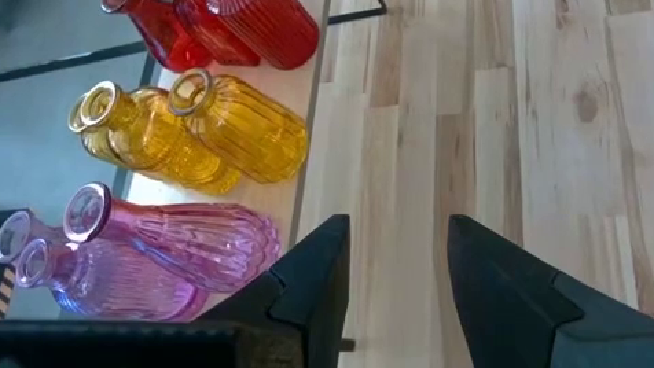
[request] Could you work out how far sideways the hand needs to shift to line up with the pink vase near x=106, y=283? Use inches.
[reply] 7.1 inches left to line up with the pink vase near x=106, y=283.
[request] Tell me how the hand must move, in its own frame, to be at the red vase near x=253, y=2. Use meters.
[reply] In the tool frame, the offset from the fingertips to the red vase near x=253, y=2 is 0.096 meters left, 0.051 meters up and 0.263 meters forward.
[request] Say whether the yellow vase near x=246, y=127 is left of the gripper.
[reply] yes
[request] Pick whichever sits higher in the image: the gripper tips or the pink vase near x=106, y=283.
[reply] In the image, the gripper tips appear higher than the pink vase near x=106, y=283.
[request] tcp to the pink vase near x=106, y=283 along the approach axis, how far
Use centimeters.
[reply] 14.8 centimeters or so.
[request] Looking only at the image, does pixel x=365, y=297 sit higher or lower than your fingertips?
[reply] In the image, pixel x=365, y=297 appears lower than the fingertips.
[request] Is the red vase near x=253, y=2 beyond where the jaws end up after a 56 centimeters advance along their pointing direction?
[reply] no
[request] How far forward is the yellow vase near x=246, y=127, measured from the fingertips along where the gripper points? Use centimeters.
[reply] The yellow vase near x=246, y=127: 20.3 centimeters.
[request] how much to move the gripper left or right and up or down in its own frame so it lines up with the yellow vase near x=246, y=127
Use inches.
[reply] The alignment correction needed for the yellow vase near x=246, y=127 in the gripper's frame is 3.7 inches left and 1.2 inches down.
